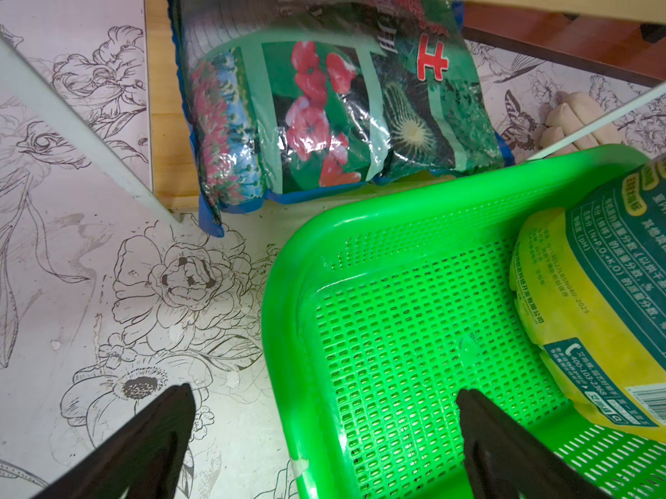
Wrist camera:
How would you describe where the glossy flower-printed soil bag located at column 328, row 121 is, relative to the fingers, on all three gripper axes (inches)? right: 0.1 inches; up: 2.9 inches; forward: 4.8 inches
